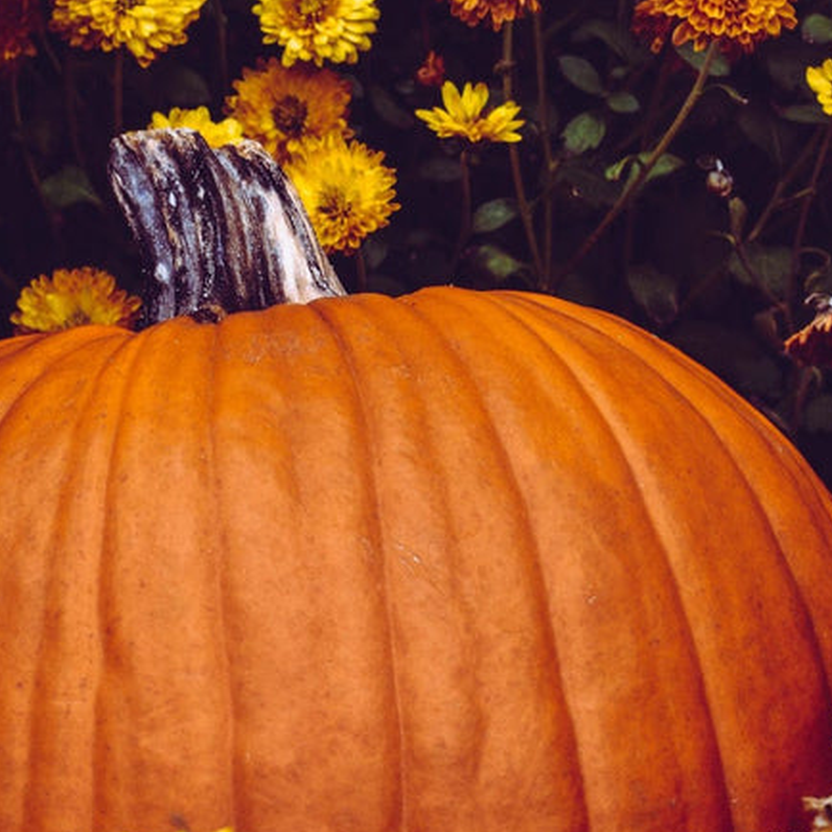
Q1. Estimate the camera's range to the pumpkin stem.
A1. 0.772 m.

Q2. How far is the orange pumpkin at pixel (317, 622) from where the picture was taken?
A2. 0.649 m.

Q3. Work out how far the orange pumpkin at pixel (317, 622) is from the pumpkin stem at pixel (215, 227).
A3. 0.180 m.

